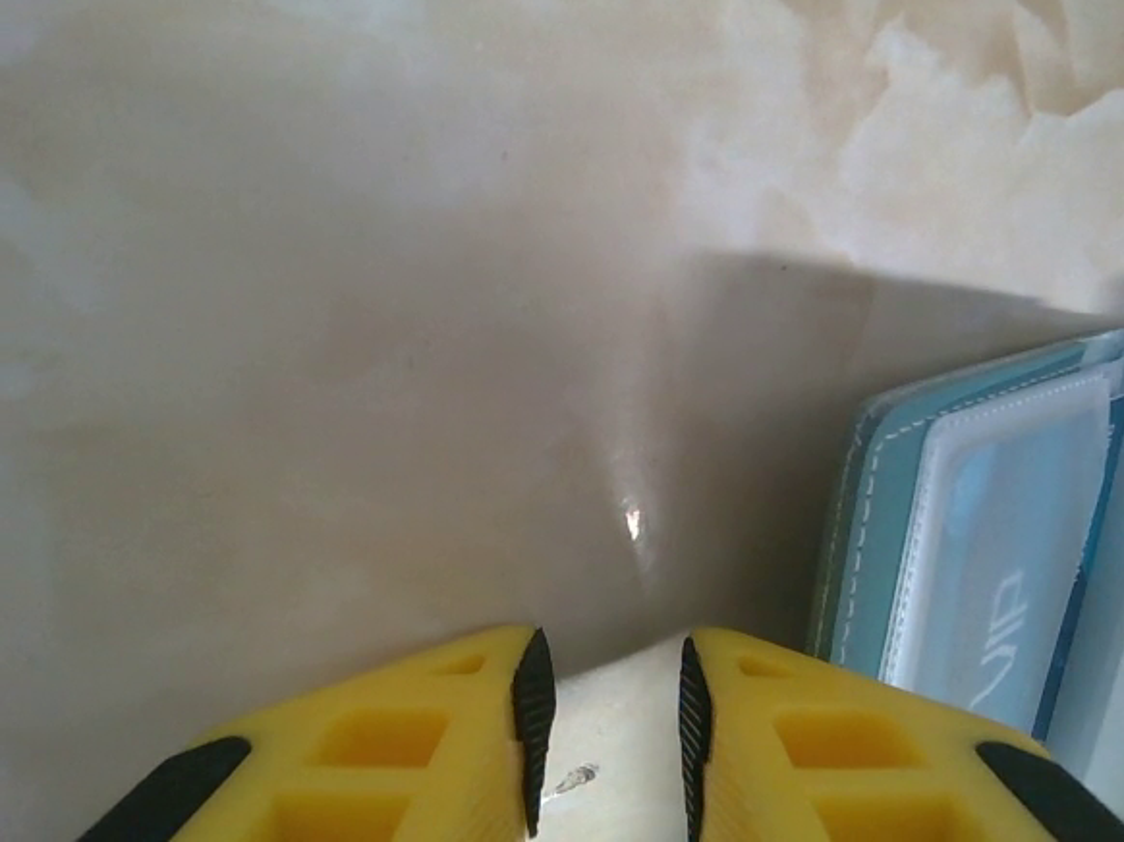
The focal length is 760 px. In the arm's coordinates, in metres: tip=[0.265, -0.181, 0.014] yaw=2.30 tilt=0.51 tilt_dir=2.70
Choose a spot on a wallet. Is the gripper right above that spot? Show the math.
Wallet: at (1028, 557)
Going straight down, the gripper lands at: (600, 648)
Offset right in the image ~ 0.058 m
Offset up in the image ~ 0.007 m
Image right, in the arm's axes = (cos(yaw), sin(yaw)) = (cos(2.30), sin(2.30)) = (-0.666, 0.746)
Image up, in the arm's axes = (-sin(yaw), cos(yaw)) = (-0.746, -0.666)
Move = offset right * image right + offset up * image up = 0.058 * (-0.666, 0.746) + 0.007 * (-0.746, -0.666) = (-0.044, 0.039) m
Target = tip + move = (0.265, -0.181) + (-0.044, 0.039) = (0.221, -0.142) m
Distance to move = sqrt((-0.044)**2 + 0.039**2) = 0.059 m
Lined up (within 0.02 m)? 0.059 >= 0.02, so no
